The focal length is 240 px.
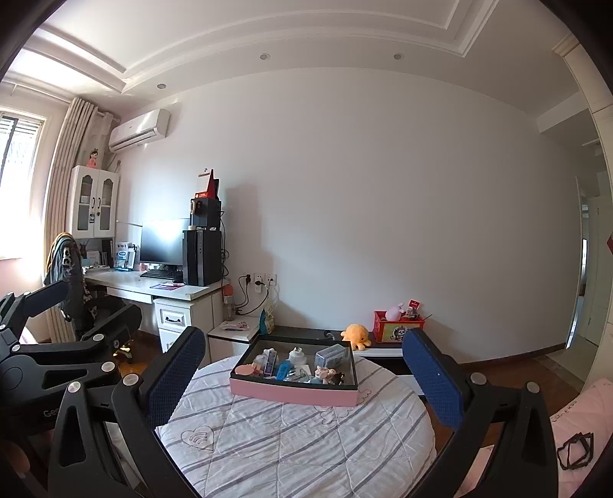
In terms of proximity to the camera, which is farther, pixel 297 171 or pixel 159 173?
pixel 159 173

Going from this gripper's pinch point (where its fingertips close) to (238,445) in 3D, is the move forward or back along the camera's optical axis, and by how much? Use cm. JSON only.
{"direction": "forward", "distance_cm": 17.3}

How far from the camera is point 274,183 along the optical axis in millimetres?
1663

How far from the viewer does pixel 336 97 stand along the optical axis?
5.111ft

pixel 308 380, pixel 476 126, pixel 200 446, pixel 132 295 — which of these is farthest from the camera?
pixel 476 126

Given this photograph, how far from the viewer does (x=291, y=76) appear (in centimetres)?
158.6

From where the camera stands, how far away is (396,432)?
1.096 ft

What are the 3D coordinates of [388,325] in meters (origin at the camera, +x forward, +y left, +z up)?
(1.423, -0.558, -0.408)

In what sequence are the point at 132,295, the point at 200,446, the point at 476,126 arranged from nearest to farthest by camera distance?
1. the point at 200,446
2. the point at 132,295
3. the point at 476,126

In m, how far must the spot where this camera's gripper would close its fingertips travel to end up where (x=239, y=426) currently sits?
0.374

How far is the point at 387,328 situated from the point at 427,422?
1123mm

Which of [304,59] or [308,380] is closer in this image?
[308,380]

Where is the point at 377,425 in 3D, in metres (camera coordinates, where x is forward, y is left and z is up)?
(0.361, -0.146, -0.317)

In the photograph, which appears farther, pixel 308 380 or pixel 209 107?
pixel 209 107

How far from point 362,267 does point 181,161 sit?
1751mm

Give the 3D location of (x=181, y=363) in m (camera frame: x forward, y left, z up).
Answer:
(0.085, 0.052, -0.043)

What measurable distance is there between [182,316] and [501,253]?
2.411 m

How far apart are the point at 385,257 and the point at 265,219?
0.901m

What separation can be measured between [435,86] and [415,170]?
38.48 inches

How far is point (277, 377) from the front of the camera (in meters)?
0.488

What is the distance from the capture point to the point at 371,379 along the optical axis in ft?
1.750

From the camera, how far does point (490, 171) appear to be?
4.662ft

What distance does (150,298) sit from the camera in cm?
125.6

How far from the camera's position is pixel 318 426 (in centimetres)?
37.2

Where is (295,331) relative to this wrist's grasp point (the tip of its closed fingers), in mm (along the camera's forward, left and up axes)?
(1480, 47, -451)

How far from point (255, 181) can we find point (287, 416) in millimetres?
1606

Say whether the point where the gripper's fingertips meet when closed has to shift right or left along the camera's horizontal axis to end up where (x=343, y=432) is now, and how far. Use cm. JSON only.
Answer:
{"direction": "right", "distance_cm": 7.7}
